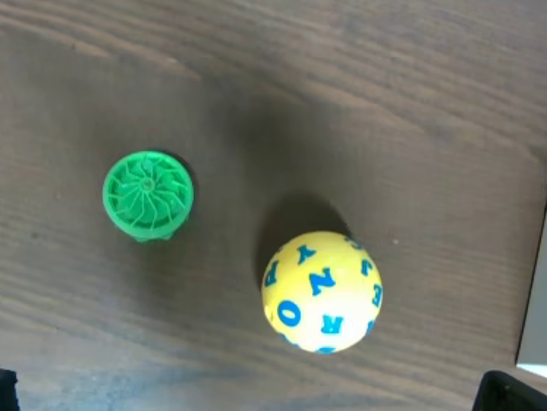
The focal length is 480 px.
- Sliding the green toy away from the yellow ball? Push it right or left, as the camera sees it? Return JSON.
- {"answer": "left"}
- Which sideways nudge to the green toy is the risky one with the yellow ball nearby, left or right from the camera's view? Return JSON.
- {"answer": "right"}
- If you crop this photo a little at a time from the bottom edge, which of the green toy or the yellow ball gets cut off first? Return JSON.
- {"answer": "the yellow ball"}
